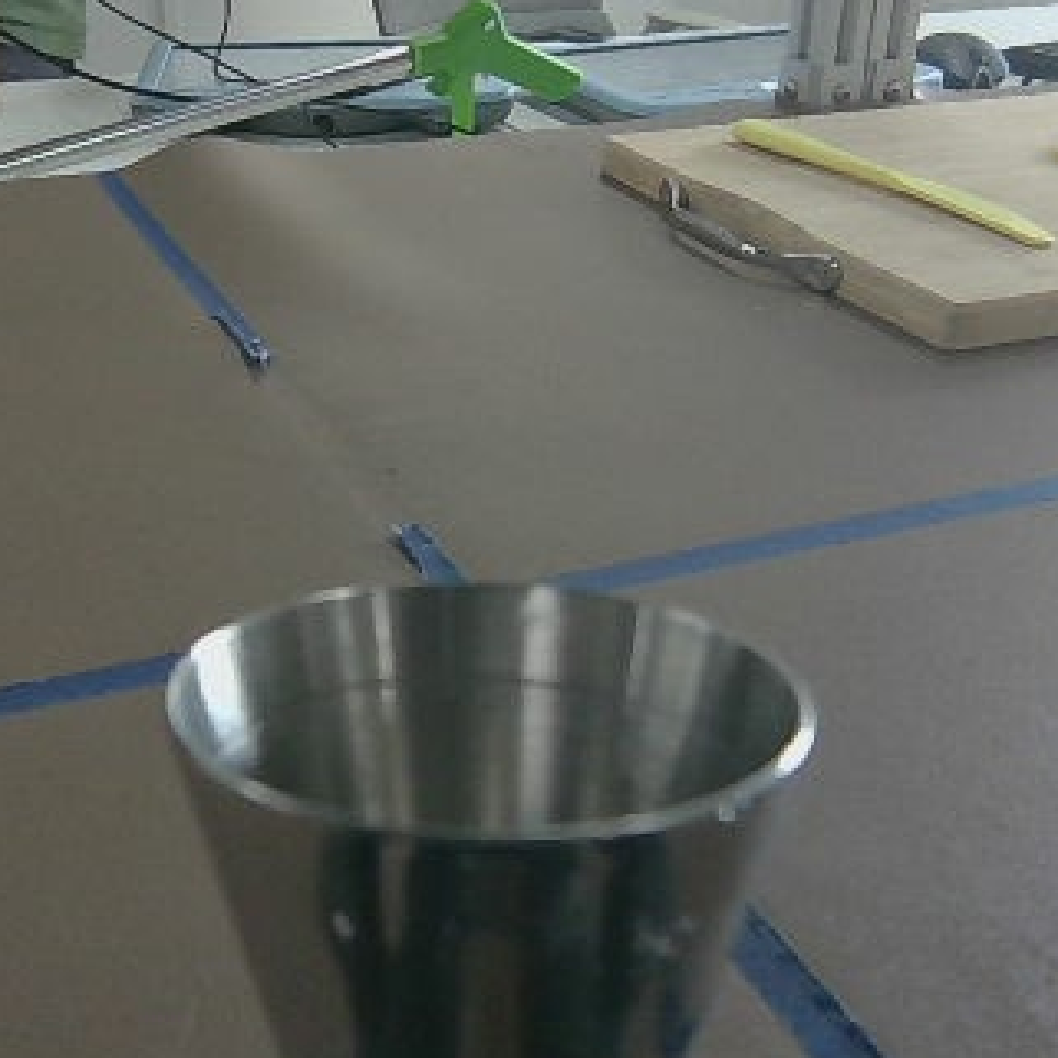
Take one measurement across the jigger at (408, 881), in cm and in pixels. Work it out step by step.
Real size ≈ 5.6 cm
Endpoints: (219, 881), (746, 881)
Size in pixels = 746 - 219 = 527 px
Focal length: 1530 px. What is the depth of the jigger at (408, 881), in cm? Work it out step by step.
Distance = focal length * real size / size in pixels = 1530 * 5.6 / 527 = 16.3 cm
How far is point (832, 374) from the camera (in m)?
0.485
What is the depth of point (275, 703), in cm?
19.2
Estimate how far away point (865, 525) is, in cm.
39.4
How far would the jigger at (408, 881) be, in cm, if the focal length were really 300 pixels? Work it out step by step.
Distance = focal length * real size / size in pixels = 300 * 5.6 / 527 = 3.2 cm
